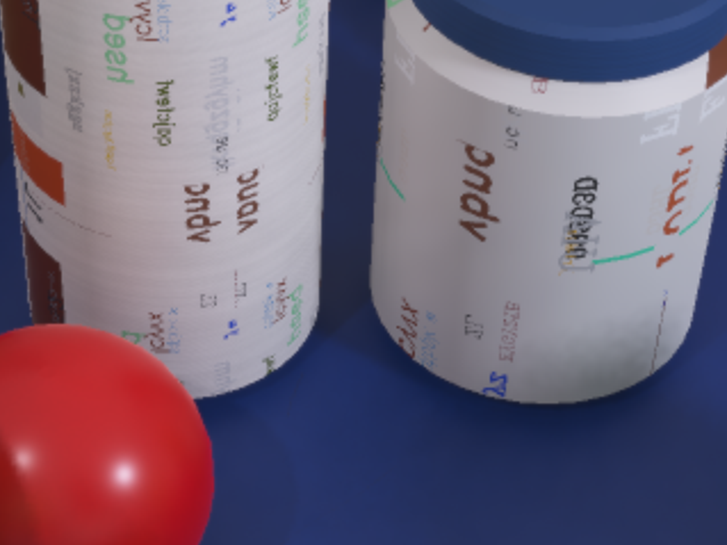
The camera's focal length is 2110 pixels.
Using depth, how far is the jar located at (167, 44) from the ball located at (55, 480), in cm? Approximately 9.2 cm.
The ball located at (55, 480) — depth, in cm? Approximately 42.5 cm.
Tell me how far it is between the point at (402, 140) and the point at (523, 21). Measure in cm. Approximately 5.4 cm.
Between the point at (445, 140) and the point at (554, 39), how far is it, in cm? Approximately 4.1 cm.
camera to the point at (402, 140) distance pls
Measure in cm. Approximately 48.8 cm.
Estimate depth: the point at (39, 454). Measure in cm. Approximately 42.5 cm.
What's the z-distance of the jar located at (167, 44) from the camera, in cm? Approximately 43.8 cm.
Estimate the distance between the camera and the point at (39, 128). Measure in cm. Approximately 46.8 cm.
